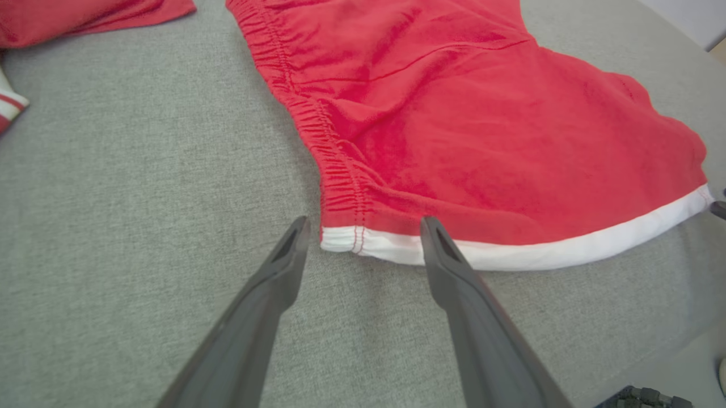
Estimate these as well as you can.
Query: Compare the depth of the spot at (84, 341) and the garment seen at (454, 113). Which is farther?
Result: The garment seen at (454, 113).
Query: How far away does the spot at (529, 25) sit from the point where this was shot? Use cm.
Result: About 26.6 centimetres.
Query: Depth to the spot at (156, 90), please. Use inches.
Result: About 6.2 inches.
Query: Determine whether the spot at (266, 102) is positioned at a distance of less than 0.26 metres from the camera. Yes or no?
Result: Yes.
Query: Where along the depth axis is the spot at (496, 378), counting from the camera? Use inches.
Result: About 2.2 inches.
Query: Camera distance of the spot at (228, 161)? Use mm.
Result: About 144 millimetres.
